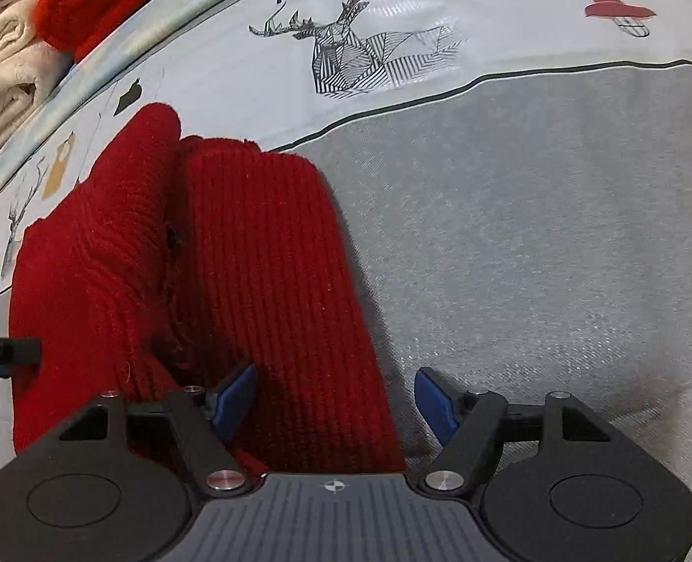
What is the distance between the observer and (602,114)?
0.573ft

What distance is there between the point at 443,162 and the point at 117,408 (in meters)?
0.198

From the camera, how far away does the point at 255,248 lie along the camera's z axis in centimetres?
17.0

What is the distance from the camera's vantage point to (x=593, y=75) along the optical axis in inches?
7.21

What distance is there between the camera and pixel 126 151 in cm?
15.9

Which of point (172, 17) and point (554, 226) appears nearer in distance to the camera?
point (554, 226)

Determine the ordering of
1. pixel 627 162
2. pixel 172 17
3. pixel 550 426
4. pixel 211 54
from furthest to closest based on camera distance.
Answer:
pixel 172 17, pixel 211 54, pixel 627 162, pixel 550 426

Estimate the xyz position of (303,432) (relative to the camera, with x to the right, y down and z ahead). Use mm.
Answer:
(-17, 61, 141)

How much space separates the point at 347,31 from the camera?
0.275 meters

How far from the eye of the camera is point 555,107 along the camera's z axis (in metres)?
0.187

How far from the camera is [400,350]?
0.595 feet

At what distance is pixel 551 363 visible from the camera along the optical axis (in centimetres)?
15.2

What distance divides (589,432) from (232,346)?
0.132 metres

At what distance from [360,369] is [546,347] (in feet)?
0.293

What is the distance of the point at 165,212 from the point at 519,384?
188 mm

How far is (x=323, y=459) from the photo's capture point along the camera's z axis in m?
0.137

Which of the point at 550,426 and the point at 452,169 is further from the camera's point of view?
the point at 452,169

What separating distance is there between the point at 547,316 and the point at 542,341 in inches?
0.50

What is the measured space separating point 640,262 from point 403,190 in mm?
140

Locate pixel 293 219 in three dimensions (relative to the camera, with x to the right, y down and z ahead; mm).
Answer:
(-25, -29, 177)

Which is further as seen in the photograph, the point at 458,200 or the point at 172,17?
the point at 172,17

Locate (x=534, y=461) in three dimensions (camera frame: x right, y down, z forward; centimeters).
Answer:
(3.6, 3.4, 5.8)

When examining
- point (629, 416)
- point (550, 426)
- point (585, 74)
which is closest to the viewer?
point (550, 426)
